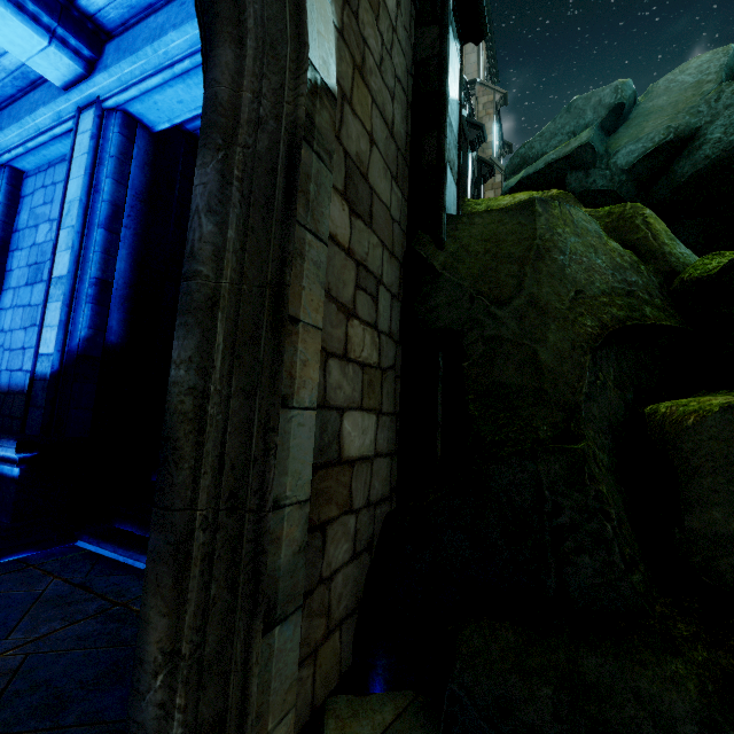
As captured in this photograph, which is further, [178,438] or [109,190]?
[109,190]

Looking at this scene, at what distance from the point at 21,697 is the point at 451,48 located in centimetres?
606

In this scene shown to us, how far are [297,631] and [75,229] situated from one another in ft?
17.4

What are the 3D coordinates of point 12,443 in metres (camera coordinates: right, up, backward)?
(-3.79, -0.82, -3.92)

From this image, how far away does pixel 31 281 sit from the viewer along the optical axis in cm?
574

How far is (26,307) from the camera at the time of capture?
5660 millimetres

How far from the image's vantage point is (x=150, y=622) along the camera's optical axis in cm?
138

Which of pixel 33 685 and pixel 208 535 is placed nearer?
pixel 208 535

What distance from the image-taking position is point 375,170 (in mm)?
2807

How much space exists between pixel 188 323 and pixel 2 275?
720cm

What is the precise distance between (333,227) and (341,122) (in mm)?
723

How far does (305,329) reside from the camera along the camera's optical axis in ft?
5.91

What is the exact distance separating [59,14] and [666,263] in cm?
716

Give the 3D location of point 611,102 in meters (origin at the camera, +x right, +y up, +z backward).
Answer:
(7.35, 7.93, -11.02)

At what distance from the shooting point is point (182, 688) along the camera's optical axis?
53.7 inches

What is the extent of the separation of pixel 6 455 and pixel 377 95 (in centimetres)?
525

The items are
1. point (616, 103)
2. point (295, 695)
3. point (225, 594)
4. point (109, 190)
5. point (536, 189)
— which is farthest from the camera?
point (536, 189)

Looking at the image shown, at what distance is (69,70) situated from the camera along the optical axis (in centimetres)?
466

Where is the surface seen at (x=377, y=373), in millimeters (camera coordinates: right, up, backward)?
(82, -48, -2777)

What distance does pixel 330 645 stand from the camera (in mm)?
2156

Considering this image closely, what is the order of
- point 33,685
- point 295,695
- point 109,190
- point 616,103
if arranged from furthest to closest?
point 616,103
point 109,190
point 33,685
point 295,695

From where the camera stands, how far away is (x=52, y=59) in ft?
14.8

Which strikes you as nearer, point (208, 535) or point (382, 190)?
point (208, 535)
